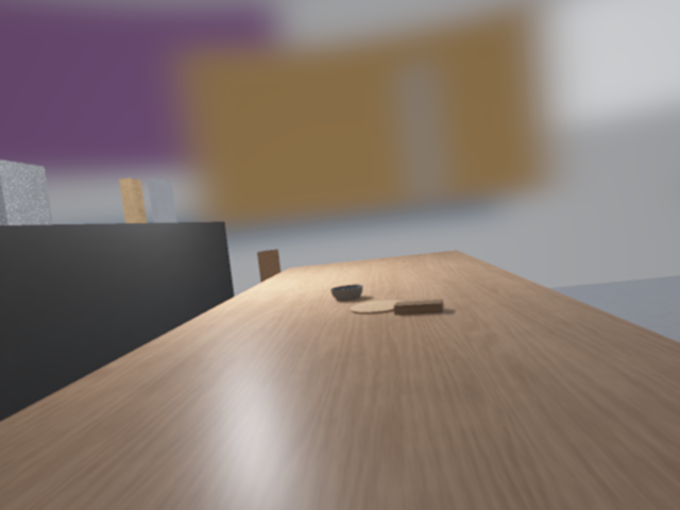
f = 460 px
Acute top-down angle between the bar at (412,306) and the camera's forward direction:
73°
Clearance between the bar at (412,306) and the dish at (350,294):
5.9 inches
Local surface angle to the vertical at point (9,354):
0°
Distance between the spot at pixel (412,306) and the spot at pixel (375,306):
3.4 inches
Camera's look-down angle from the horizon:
4°
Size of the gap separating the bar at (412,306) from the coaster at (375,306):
0.2 inches
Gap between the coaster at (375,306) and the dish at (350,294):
2.3 inches
